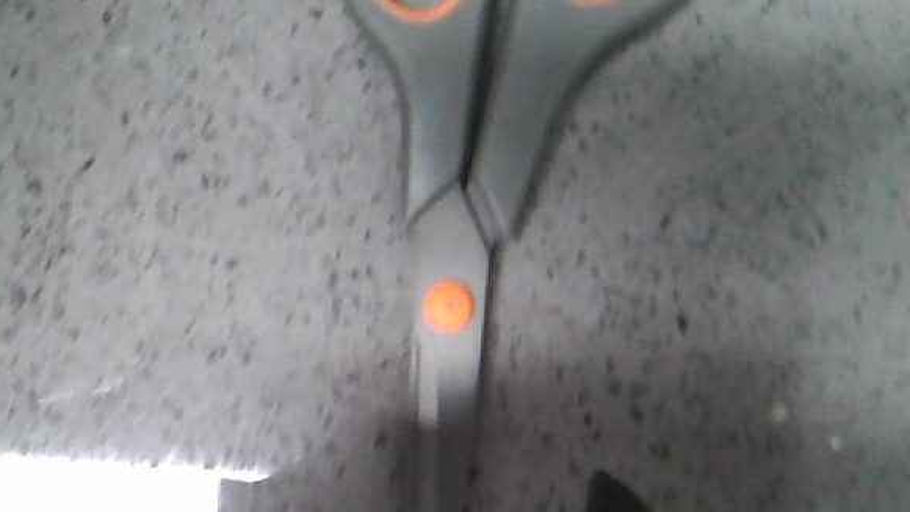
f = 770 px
- the orange pivot located at (448, 304) camera distance (millimetres): 156
- the scissors distance from lens (millimetres): 158
- the orange pivot located at (448, 304) aperture needed (millimetres): 11
